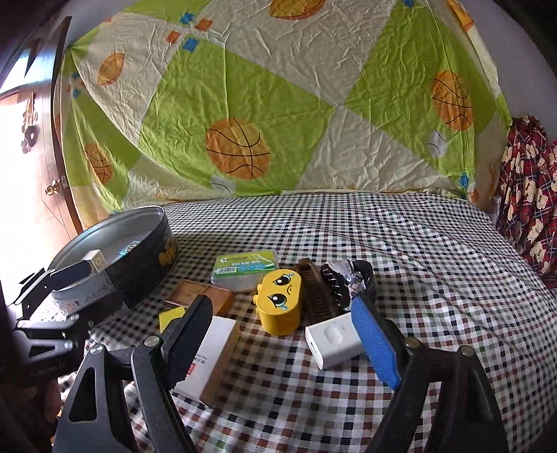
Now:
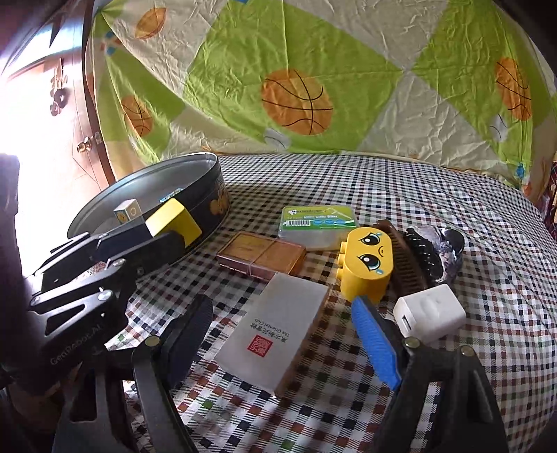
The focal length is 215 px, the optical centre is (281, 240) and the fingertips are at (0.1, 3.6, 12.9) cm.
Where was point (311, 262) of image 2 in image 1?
[239, 302]
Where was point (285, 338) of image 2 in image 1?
[204, 361]
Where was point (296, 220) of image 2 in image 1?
[225, 267]
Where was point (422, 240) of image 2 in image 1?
[334, 274]
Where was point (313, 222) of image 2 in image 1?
[239, 268]
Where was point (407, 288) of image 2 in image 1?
[318, 318]
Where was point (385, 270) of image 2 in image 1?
[289, 306]
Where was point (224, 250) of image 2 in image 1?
[171, 296]
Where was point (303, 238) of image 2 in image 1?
[231, 283]
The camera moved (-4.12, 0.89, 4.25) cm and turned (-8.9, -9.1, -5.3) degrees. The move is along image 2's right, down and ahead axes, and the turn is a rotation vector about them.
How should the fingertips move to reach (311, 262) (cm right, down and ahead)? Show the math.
Same point in image 1: (239, 302)
Lens distortion: too large to triangulate
Depth by eye ~ 19.5 cm
Right of the camera = (x - centre x) * depth / focal length = (311 - 281) * 19.5 / 215 = 2.7 cm
Down from the camera = (y - centre y) * depth / focal length = (262 - 240) * 19.5 / 215 = 2.0 cm
From the fingertips = (right, down, depth) - fingertips = (2.7, 2.0, 19.5) - (0.1, 3.6, 12.9) = (2.6, -1.6, 6.6) cm
Would closing now pinch that exact spot? no
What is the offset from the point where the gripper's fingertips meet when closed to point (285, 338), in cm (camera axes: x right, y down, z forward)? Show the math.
Same point in image 1: (204, 361)
Lens distortion: too large to triangulate
Depth by eye ~ 11.2 cm
Right of the camera ~ 0.3 cm
Down from the camera ~ 5.5 cm
From the fingertips = (right, down, depth) - fingertips = (0.3, 5.5, 11.2) - (0.1, 3.6, 12.9) = (0.2, 1.9, -1.7) cm
Would closing now pinch that exact spot? maybe
